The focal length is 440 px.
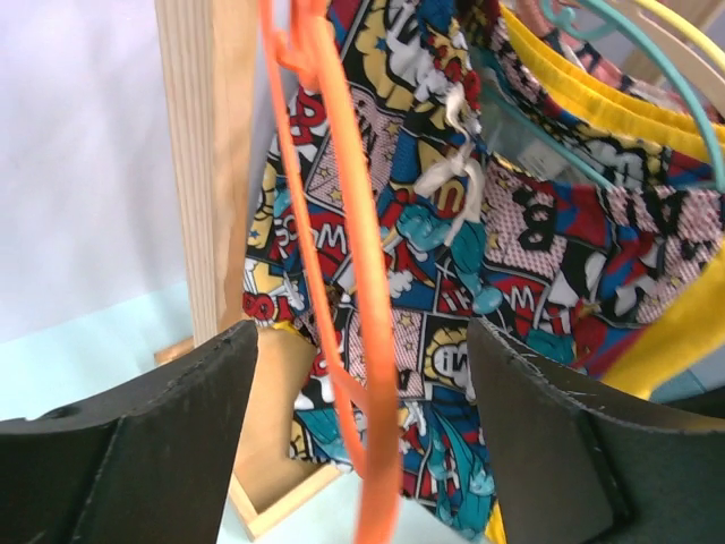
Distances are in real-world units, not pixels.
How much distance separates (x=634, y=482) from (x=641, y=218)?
0.32 meters

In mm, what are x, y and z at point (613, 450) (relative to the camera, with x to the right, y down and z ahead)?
(35, 25, 61)

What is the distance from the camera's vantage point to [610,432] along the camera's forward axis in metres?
0.06

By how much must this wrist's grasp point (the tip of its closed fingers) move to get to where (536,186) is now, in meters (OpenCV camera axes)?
(0.137, -0.088, 0.200)

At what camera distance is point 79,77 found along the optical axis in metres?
0.36

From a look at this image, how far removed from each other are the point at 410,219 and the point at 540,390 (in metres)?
0.38

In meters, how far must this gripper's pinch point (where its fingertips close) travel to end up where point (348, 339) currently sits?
0.41

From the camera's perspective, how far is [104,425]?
0.06 m

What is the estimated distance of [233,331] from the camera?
12.7 centimetres

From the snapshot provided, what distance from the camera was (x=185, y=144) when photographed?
19.6 centimetres

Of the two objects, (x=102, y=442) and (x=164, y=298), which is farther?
(x=164, y=298)

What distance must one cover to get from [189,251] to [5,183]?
27.3 cm

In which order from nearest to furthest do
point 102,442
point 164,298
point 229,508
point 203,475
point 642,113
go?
point 102,442
point 203,475
point 642,113
point 229,508
point 164,298

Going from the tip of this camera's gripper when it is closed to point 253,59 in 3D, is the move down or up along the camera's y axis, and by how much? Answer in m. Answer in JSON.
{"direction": "up", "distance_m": 0.093}

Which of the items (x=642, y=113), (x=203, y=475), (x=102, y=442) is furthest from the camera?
(x=642, y=113)

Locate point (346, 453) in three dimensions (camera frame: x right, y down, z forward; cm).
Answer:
(-2.3, 20.5, 50.7)

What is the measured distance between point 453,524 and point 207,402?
52.7 centimetres

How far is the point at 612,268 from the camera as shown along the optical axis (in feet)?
1.18

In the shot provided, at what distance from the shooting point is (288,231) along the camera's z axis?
56.5 cm

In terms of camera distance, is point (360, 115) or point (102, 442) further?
point (360, 115)

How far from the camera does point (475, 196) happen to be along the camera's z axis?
15.53 inches

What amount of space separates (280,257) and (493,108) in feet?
1.11

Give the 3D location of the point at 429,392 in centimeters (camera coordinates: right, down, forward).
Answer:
(8.2, 15.1, 56.9)

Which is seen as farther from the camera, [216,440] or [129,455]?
[216,440]

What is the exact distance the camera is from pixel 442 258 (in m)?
0.48

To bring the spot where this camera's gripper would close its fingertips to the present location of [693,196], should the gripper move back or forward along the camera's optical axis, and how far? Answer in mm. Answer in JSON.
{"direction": "forward", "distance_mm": 143}

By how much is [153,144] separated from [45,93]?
4.12 inches
